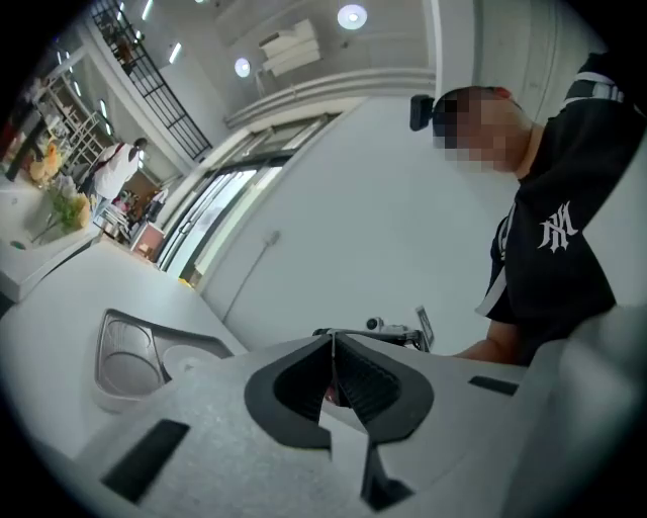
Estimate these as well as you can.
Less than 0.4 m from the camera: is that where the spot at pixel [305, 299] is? No.
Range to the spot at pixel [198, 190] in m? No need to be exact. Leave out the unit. 2.5
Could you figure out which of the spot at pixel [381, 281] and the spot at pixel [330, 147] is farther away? spot at pixel [330, 147]
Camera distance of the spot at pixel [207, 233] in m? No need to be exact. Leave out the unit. 1.5
